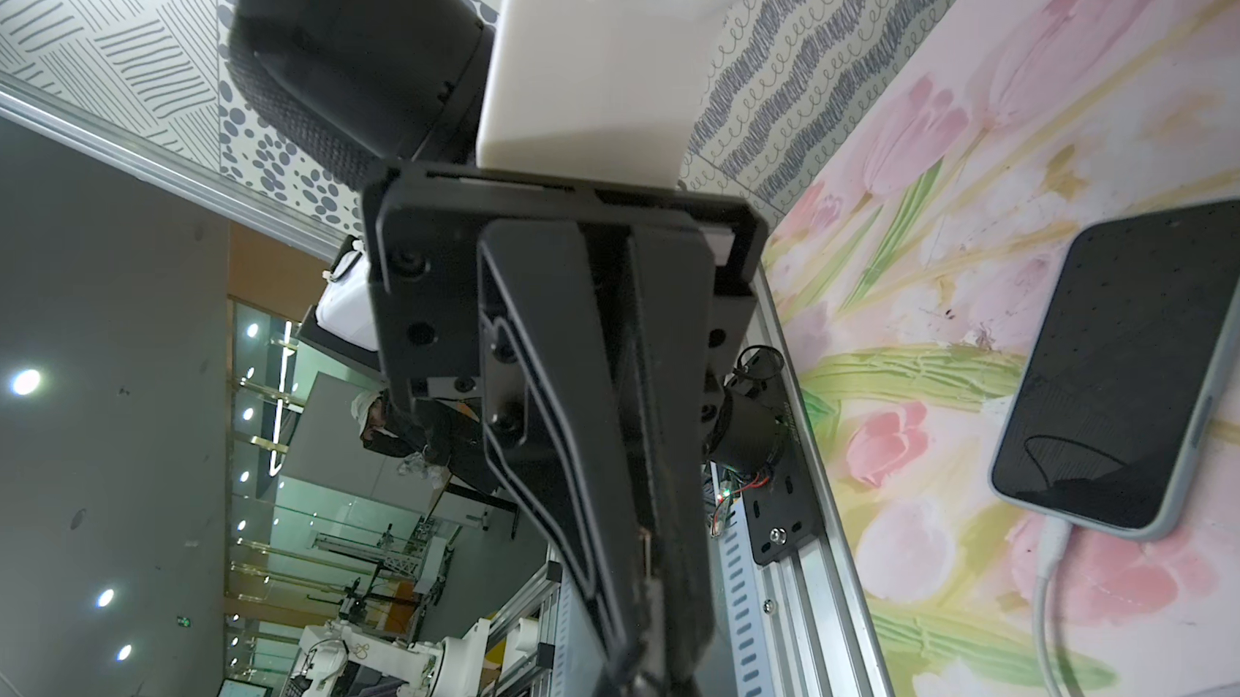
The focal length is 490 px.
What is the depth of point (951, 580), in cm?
28.0
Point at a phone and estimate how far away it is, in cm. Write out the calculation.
Position in the image: (1151, 305)
Endpoints: (1073, 522), (1185, 207)
Size in the image = sqrt((1185 - 1073)^2 + (522 - 207)^2) = 334 px
Actual size ≈ 15.0 cm
Depth = focal length * actual size / size in the image = 490 * 15.0 / 334 = 22.0 cm
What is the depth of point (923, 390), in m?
0.337
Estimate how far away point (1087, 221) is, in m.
0.281
